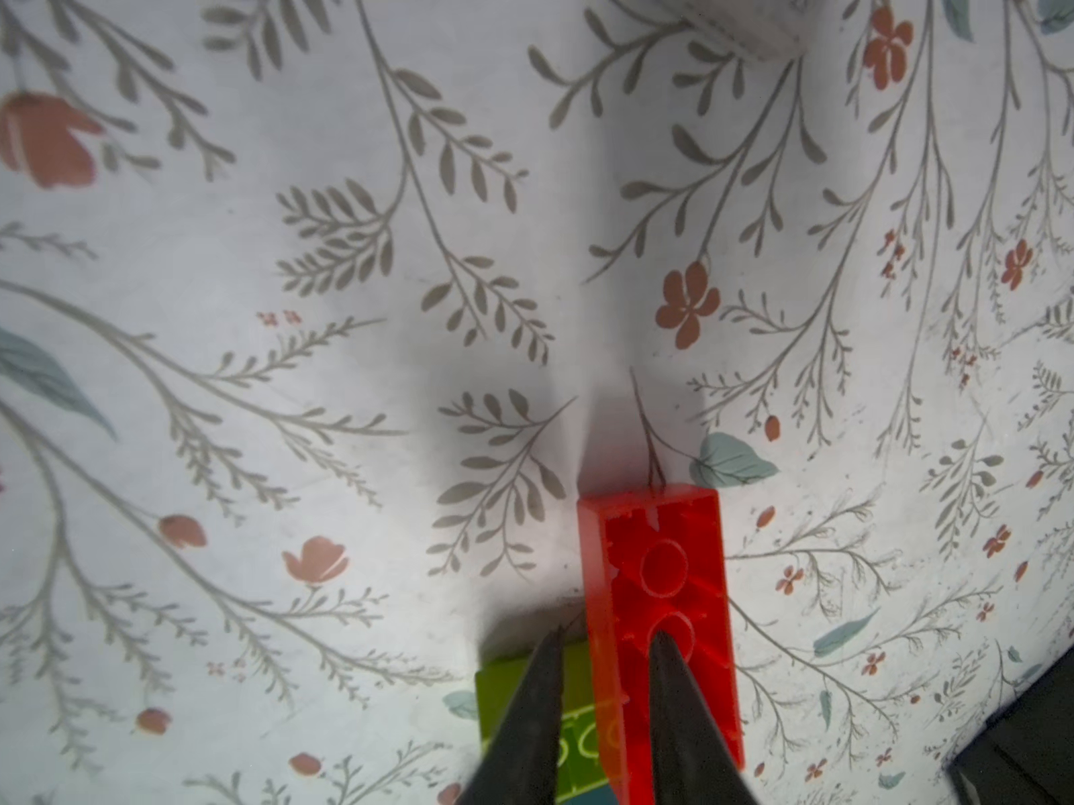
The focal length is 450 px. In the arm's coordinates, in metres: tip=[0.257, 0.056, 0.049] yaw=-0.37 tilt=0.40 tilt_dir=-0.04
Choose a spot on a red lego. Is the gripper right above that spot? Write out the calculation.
Red lego: pixel (645, 557)
Where the gripper would land: (556, 554)
Error right in the picture ~ 0.018 m
Error up in the picture ~ 0.007 m
Picture right, in the arm's axes = (cos(yaw), sin(yaw)) = (cos(-0.37), sin(-0.37)) = (0.932, -0.362)
Picture up, in the arm's axes = (-sin(yaw), cos(yaw)) = (0.362, 0.932)
Move = error right * picture right + error up * picture up = 0.018 * (0.932, -0.362) + 0.007 * (0.362, 0.932) = (0.019, 0.000) m
Target = tip + move = (0.257, 0.056) + (0.019, 0.000) = (0.276, 0.056) m
Distance to move = sqrt(0.019**2 + 0.000**2) = 0.019 m
Lined up (within 0.02 m)? 0.019 < 0.02, so yes
